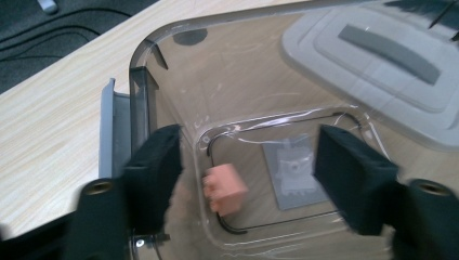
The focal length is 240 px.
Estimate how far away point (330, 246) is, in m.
0.213
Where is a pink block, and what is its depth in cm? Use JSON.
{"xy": [226, 190], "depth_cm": 20.1}
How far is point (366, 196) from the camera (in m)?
0.070
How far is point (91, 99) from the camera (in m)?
0.283
